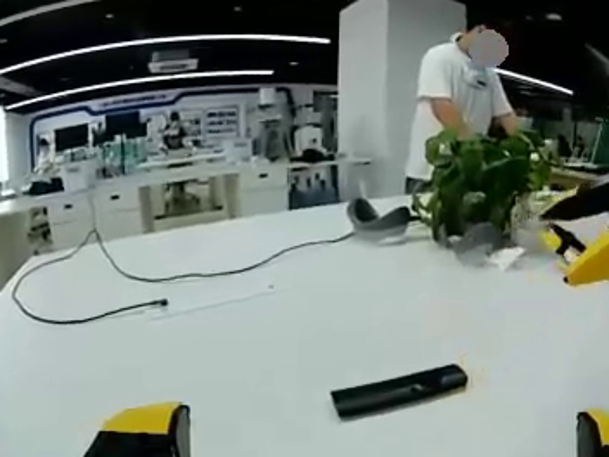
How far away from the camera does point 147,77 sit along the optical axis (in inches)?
217.02

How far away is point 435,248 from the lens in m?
0.799

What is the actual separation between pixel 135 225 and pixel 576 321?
272.6cm

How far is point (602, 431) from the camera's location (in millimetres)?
68

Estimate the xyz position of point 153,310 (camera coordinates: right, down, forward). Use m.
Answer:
(-0.273, 0.139, 0.596)

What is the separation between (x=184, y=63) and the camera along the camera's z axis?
5.475 meters

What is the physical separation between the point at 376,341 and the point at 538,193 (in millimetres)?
526

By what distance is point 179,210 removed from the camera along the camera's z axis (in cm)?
474.5

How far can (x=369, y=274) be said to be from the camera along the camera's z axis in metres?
0.687

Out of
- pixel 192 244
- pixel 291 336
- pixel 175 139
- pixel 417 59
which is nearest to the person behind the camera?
pixel 291 336

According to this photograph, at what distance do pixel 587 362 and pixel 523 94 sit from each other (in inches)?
209.11

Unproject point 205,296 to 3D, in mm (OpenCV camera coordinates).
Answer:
(-184, 121, 641)

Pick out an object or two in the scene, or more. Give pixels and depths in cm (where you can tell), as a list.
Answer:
- potted green plant [480,182]: 74.0 cm
- black cable [104,317]
- white table [211,357]: 45.8 cm
- black remote control [400,393]: 34.4 cm

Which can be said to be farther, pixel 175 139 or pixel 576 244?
pixel 175 139

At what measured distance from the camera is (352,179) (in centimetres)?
325.5

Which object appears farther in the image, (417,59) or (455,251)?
(417,59)

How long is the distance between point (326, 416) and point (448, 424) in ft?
0.407

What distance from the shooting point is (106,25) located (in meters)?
3.505
